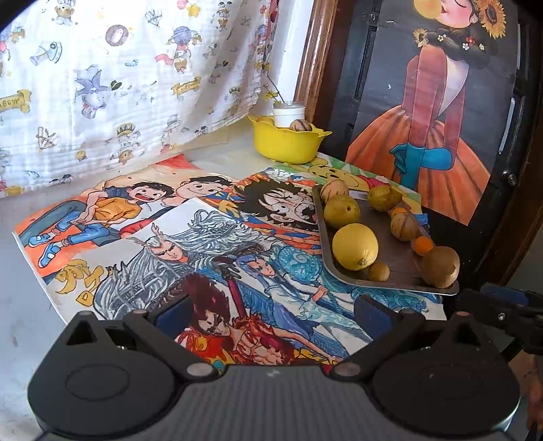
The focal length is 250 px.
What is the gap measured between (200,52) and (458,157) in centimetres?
91.1

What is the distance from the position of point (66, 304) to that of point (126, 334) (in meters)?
0.136

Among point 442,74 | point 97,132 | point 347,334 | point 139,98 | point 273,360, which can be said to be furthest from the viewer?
point 442,74

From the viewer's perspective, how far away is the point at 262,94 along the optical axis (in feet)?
1.988

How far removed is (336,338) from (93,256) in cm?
25.3

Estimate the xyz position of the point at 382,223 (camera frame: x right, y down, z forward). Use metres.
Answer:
(0.198, -0.023, 0.425)

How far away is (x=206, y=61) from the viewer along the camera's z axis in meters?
0.367

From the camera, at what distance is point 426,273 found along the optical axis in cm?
27.6

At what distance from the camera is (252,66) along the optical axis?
52.0cm

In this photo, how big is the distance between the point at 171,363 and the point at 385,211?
0.466m

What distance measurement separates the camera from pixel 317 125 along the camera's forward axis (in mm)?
871

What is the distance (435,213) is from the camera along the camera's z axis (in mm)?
860

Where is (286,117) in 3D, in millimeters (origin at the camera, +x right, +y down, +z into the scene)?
(32, -283, 559)

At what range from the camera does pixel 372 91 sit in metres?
0.765

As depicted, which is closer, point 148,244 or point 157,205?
point 148,244

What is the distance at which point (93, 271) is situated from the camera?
19.2 cm

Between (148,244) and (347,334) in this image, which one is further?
(148,244)
